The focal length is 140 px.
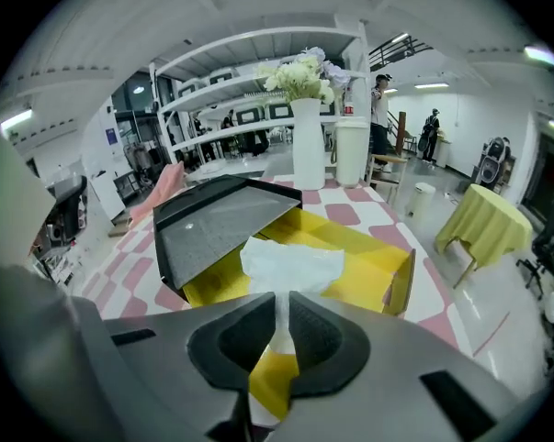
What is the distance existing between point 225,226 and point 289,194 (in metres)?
0.117

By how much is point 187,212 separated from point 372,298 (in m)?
0.313

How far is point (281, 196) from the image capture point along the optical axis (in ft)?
0.803

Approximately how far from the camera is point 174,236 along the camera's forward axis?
0.604ft

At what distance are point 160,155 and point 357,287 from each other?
20.335 ft

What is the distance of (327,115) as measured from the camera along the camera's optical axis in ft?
3.762

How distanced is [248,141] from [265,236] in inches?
104.70

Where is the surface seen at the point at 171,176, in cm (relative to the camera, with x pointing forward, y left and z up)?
(101.1, 91.6, 38.8)

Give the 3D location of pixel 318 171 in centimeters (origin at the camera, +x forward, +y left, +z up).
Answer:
(36.0, -11.3, 13.6)

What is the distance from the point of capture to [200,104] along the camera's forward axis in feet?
4.157

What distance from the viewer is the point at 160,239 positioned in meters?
0.177

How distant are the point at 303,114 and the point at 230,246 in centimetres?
34.1

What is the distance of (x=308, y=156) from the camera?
342 mm

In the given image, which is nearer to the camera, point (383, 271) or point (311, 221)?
point (383, 271)

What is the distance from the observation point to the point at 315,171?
36.1 cm

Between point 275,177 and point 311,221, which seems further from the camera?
point 275,177

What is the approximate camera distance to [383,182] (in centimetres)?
136.1

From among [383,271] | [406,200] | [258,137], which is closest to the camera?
[383,271]

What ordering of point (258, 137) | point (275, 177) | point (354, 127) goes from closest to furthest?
point (354, 127)
point (275, 177)
point (258, 137)

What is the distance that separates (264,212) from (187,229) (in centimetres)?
12.2

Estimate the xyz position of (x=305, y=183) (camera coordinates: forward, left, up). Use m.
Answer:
(0.385, -0.081, 0.107)

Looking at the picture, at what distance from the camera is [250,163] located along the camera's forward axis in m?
1.457

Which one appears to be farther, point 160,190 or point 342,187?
point 160,190
